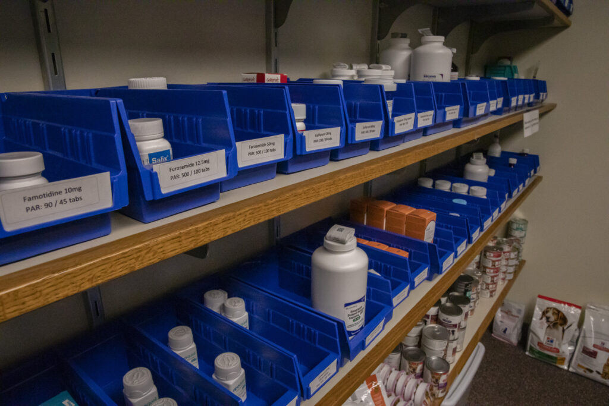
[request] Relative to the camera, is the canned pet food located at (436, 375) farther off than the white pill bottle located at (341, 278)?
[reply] yes
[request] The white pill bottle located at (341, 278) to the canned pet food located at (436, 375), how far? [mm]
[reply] approximately 598 millimeters
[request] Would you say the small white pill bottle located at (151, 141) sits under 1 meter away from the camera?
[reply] yes
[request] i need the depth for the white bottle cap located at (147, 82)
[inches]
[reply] approximately 27.3 inches
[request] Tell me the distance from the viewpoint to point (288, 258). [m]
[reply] approximately 1.051 meters
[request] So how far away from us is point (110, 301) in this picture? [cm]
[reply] approximately 86.6 centimeters
